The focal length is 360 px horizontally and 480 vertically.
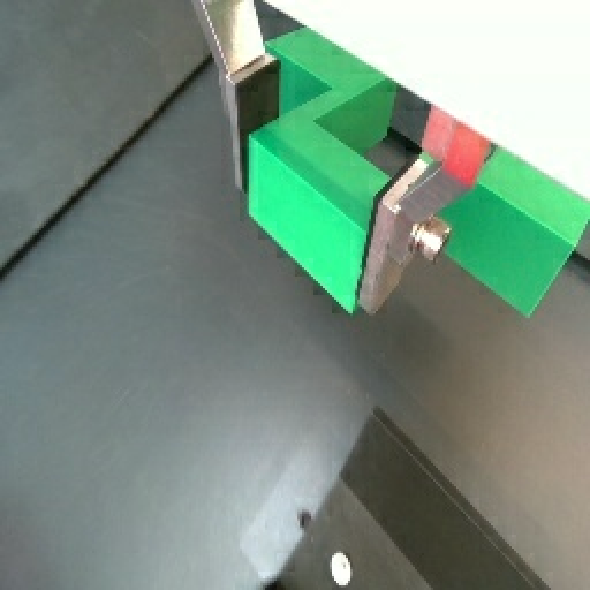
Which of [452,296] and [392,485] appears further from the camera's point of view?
[452,296]

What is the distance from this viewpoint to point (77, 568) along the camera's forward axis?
20.8 centimetres

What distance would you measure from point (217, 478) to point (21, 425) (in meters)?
0.143

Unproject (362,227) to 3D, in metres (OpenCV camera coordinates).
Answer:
(0.026, -0.019, 0.127)

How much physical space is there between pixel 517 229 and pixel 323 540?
0.479 ft

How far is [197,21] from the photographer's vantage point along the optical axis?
1.090ft

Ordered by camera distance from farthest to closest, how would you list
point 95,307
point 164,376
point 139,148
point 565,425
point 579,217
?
point 139,148 > point 95,307 > point 164,376 > point 565,425 > point 579,217

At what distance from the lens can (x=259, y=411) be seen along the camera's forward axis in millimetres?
225

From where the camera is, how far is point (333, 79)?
19.1 centimetres

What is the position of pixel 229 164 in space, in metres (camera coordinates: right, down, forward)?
(-0.049, -0.083, 0.299)

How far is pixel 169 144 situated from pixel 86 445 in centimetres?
19.6

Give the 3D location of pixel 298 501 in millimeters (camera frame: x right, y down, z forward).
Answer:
(6, 87, 204)

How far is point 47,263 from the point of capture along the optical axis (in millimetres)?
289

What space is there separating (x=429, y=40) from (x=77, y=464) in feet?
0.842

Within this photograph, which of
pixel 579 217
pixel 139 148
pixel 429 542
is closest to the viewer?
pixel 579 217

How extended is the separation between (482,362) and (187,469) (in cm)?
18.5

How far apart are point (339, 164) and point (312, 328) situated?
108mm

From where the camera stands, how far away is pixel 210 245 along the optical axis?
0.273 meters

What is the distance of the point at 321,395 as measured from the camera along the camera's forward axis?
0.733 feet

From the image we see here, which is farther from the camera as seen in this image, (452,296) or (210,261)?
(210,261)

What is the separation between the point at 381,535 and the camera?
18.7 cm

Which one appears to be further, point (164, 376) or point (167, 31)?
point (167, 31)

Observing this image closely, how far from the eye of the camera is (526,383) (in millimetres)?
209
